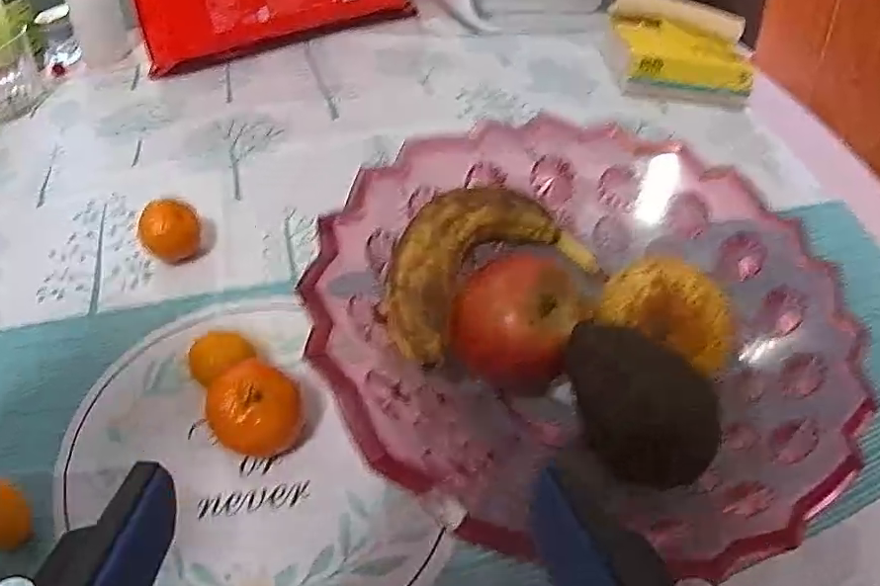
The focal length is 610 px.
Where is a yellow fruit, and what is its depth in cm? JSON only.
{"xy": [220, 349], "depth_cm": 28.7}
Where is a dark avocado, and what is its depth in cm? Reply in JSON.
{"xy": [649, 412], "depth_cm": 20.9}
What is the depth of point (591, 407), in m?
0.225
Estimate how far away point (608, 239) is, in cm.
33.3
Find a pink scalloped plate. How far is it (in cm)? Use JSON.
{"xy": [797, 398], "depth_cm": 22.5}
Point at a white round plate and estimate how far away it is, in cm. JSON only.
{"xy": [298, 550], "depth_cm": 24.5}
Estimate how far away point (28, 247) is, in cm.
39.7
